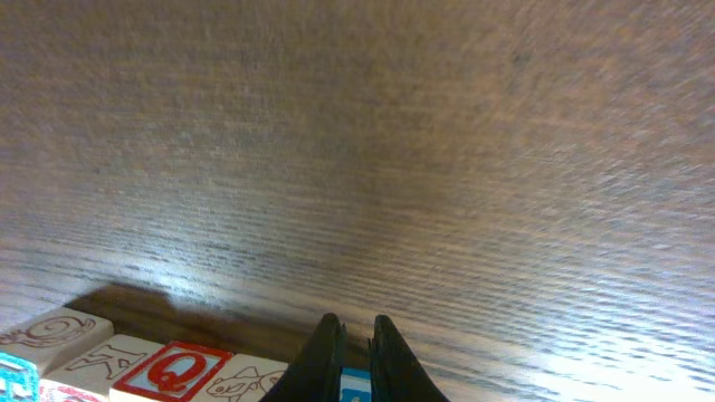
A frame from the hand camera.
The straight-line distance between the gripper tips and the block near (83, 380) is 103 millimeters.
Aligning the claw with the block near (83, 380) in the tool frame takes 94 millimeters left and 38 millimeters down.
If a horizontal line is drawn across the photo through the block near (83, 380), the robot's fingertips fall above it.
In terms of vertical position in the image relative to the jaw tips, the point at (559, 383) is further down.
